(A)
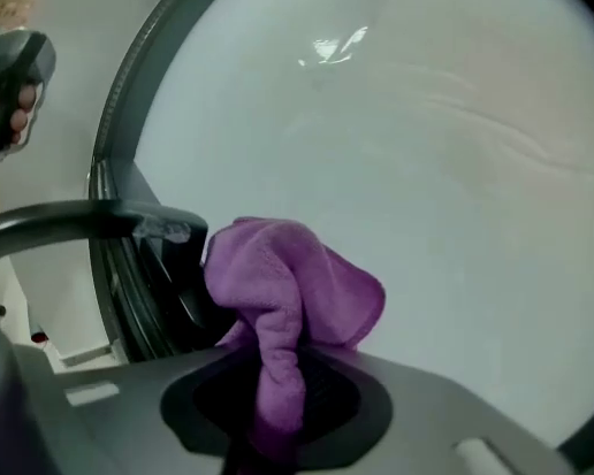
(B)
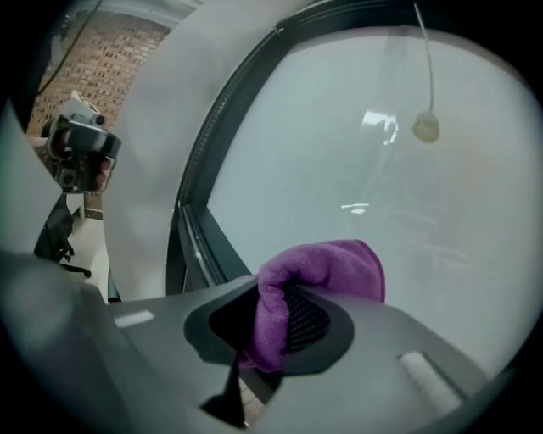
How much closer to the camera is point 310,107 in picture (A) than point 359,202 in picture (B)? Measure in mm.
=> 30 mm
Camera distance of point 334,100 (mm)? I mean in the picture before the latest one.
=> About 107 mm
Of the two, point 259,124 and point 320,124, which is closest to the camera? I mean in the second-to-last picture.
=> Point 320,124
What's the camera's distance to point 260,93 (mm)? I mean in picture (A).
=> About 133 mm
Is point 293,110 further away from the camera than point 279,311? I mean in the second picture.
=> Yes
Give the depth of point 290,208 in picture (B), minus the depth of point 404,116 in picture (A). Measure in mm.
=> 121 mm
